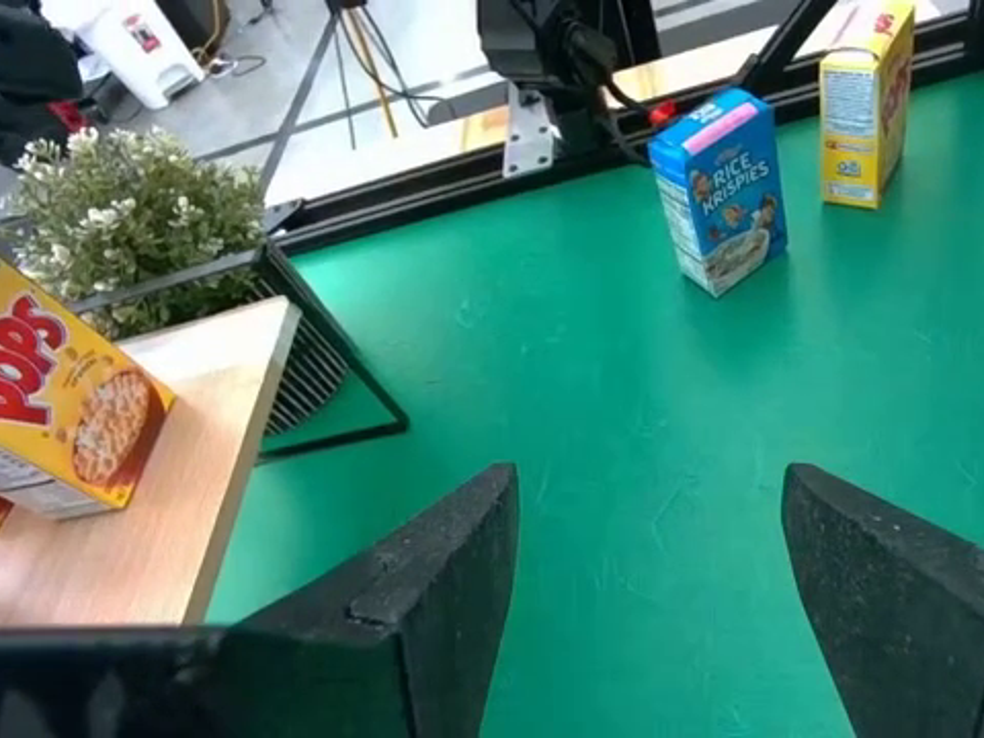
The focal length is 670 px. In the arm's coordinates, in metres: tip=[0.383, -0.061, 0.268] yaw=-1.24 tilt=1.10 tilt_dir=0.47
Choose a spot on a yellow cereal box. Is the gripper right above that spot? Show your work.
Yellow cereal box: pixel (46, 406)
Where the gripper would land: below the picture
Gap right in the picture ≈ -0.282 m
Gap up in the picture ≈ 0.127 m
Picture right, in the arm's axes = (cos(yaw), sin(yaw)) = (cos(-1.24), sin(-1.24)) = (0.325, -0.946)
Picture up, in the arm's axes = (-sin(yaw), cos(yaw)) = (0.946, 0.325)
Move = gap right · picture right + gap up · picture up = -0.282 · (0.325, -0.946) + 0.127 · (0.946, 0.325) = (0.028, 0.308) m
Goal = tip + move = (0.383, -0.061) + (0.028, 0.308) = (0.411, 0.247) m
Length of the move = √(0.028² + 0.308²) = 0.309 m
Lined up (within 0.02 m)? 0.309 ≥ 0.02, so no
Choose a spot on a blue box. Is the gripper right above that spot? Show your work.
Blue box: pixel (716, 150)
Where the gripper would land: below the picture
Gap right in the picture ≈ 0.033 m
Gap up in the picture ≈ 0.321 m
Picture right, in the arm's axes = (cos(yaw), sin(yaw)) = (cos(-1.24), sin(-1.24)) = (0.325, -0.946)
Picture up, in the arm's axes = (-sin(yaw), cos(yaw)) = (0.946, 0.325)
Move = gap right · picture right + gap up · picture up = 0.033 · (0.325, -0.946) + 0.321 · (0.946, 0.325) = (0.314, 0.073) m
Goal = tip + move = (0.383, -0.061) + (0.314, 0.073) = (0.697, 0.012) m
Length of the move = √(0.314² + 0.073²) = 0.322 m
Lined up (within 0.02 m)? 0.322 ≥ 0.02, so no
